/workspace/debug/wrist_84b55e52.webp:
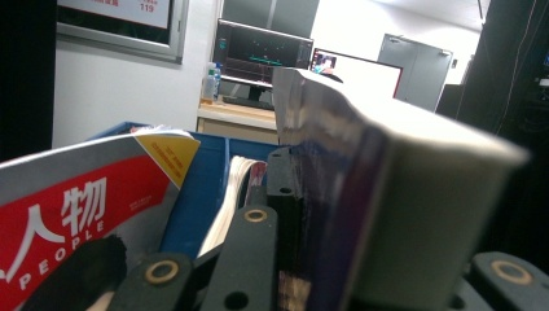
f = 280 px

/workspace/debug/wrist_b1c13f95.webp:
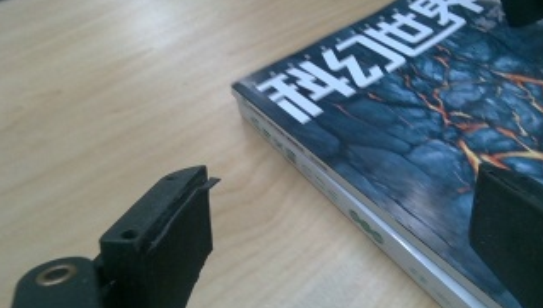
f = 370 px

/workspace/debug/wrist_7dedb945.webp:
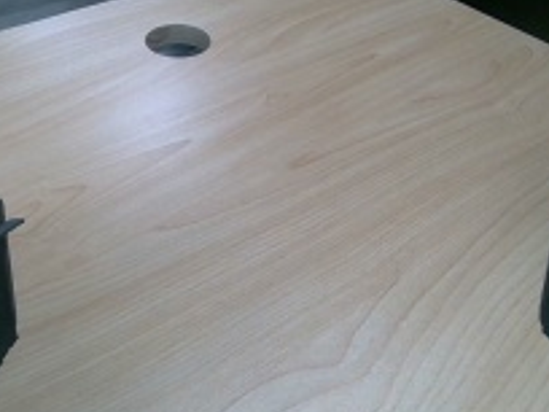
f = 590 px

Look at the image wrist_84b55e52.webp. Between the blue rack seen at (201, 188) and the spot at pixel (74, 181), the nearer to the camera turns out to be the spot at pixel (74, 181).
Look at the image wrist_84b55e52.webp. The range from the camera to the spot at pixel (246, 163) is 0.23 metres.
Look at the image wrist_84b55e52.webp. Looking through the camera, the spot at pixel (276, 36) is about 1.75 metres away.
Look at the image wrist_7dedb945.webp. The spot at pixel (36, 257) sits 0.28 metres from the camera.
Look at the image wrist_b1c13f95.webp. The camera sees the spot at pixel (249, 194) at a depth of 0.19 metres.
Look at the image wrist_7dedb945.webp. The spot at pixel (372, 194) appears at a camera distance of 0.34 metres.
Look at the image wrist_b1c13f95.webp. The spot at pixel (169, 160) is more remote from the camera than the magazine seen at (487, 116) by 0.04 metres.
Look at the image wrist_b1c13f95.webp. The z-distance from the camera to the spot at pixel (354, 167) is 0.16 metres.
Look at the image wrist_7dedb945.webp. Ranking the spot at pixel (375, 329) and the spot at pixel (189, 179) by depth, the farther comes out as the spot at pixel (189, 179).
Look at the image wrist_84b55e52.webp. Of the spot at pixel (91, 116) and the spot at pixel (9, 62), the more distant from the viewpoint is the spot at pixel (91, 116).
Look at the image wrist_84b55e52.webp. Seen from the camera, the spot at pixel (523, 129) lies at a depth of 1.32 metres.
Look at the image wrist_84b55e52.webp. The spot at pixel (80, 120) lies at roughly 1.29 metres from the camera.
